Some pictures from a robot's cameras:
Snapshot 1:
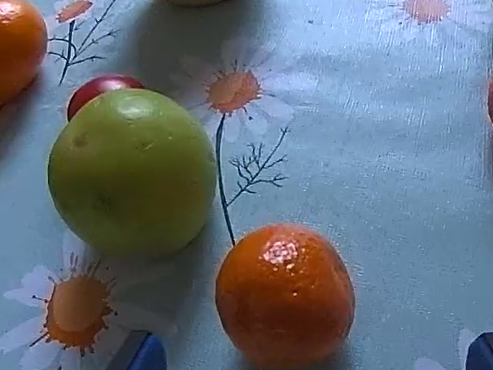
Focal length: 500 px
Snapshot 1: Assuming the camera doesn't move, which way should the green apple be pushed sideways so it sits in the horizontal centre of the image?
Right

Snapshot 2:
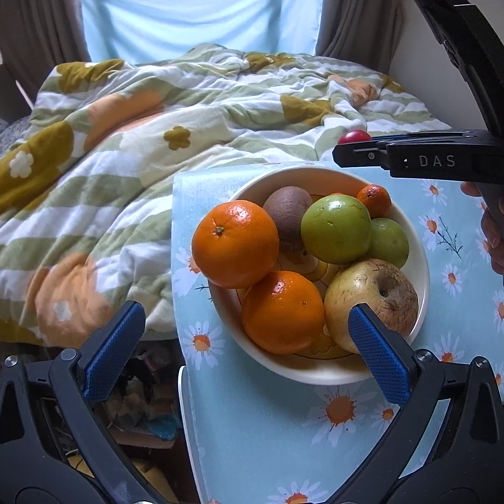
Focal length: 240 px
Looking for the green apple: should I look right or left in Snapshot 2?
Right

